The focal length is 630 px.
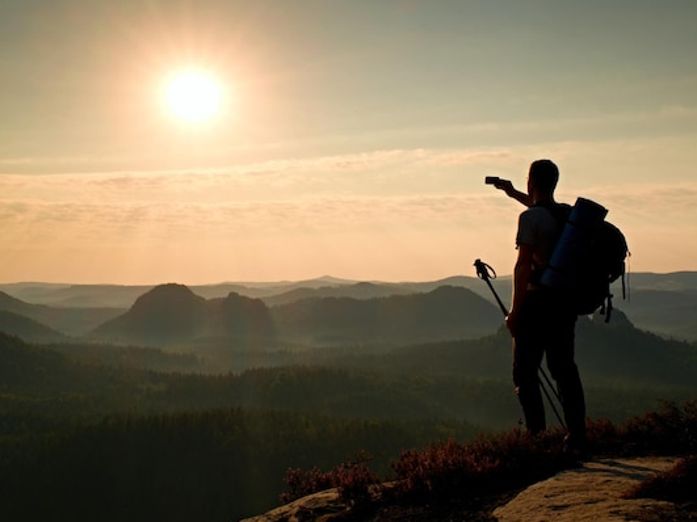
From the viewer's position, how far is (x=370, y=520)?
7.96 meters

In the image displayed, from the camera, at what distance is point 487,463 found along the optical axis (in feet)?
27.7

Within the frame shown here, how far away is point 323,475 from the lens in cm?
1043

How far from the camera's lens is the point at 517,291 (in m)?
8.98

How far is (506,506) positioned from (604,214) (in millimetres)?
4046

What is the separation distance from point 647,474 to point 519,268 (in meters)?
3.04

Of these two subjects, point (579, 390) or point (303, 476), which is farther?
point (303, 476)

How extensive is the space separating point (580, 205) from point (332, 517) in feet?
17.5

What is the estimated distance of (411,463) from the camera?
9.40 m

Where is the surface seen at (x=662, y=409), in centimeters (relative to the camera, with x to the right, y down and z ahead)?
(524, 249, 1058)

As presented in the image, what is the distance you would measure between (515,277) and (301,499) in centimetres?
479

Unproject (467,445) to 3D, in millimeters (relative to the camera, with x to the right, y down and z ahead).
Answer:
(1852, 2863, 9759)

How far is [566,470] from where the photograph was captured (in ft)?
27.8

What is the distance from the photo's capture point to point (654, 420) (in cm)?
1017

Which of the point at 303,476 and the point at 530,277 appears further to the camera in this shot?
the point at 303,476

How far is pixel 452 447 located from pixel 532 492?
224 cm

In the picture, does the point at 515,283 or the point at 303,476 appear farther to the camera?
the point at 303,476

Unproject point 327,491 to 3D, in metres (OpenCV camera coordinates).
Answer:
(-0.33, 3.61, 9.80)

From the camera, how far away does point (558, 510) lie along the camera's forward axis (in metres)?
6.70

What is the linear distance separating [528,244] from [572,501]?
346 cm

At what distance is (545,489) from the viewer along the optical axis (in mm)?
7567
